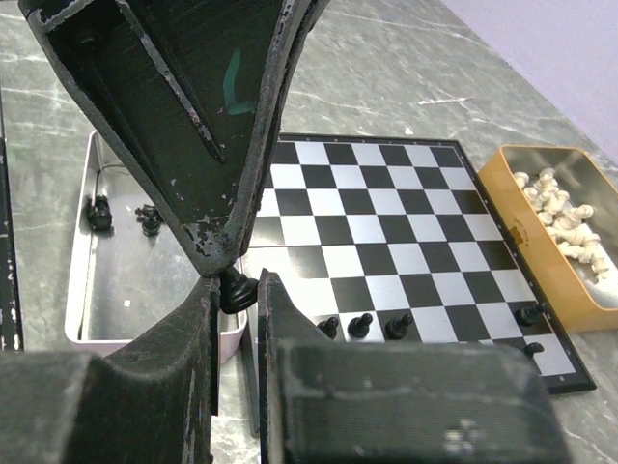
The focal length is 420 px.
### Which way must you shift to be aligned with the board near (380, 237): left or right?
Right

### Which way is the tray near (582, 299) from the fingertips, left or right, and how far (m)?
Right by 0.274 m

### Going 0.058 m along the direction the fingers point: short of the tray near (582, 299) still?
Yes

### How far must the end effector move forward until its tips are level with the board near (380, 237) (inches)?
About 6.3 in

